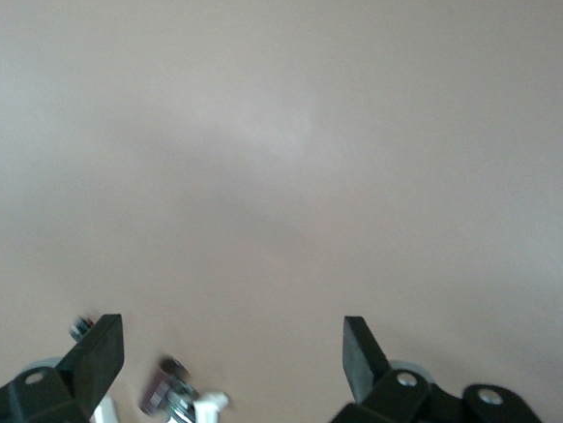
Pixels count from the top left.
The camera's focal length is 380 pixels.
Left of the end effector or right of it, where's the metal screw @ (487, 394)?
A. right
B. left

A

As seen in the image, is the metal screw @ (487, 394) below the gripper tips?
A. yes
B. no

A

